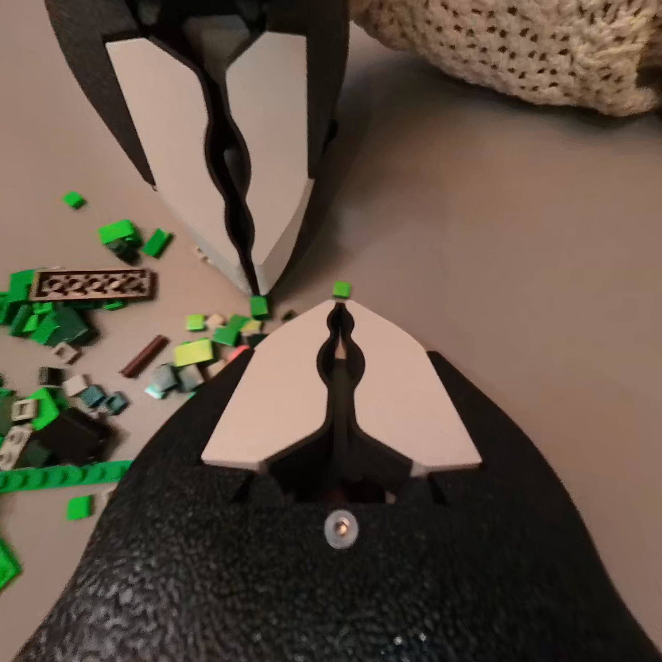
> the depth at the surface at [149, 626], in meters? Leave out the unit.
0.041
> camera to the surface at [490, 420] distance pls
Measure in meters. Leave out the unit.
0.073
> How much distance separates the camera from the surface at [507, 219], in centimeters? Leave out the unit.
15.6
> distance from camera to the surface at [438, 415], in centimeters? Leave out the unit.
7.4
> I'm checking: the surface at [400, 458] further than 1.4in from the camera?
yes
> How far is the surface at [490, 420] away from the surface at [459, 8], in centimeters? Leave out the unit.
19.1
